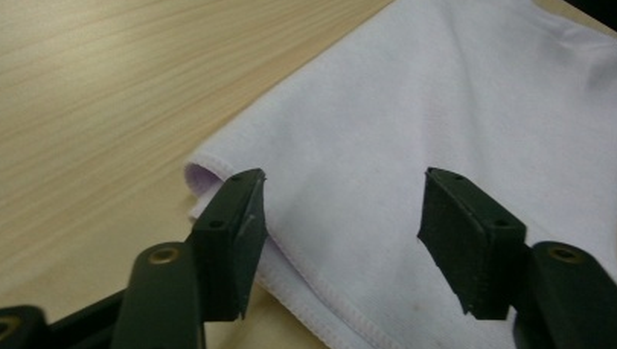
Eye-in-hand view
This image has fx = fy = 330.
How far apart, point to point, are pixel 396,233 and pixel 480,296? Give it in centimeters.
8.4cm

How long would a straight line from pixel 553,22 to pixel 377,270 be? Give it in centimeters.
33.5cm

Estimate the camera's range to pixel 6,163. Give it in centimeters.
13.8cm

From where this photo was taken, how far away is pixel 480,296? Give it in centimeters.
7.0cm

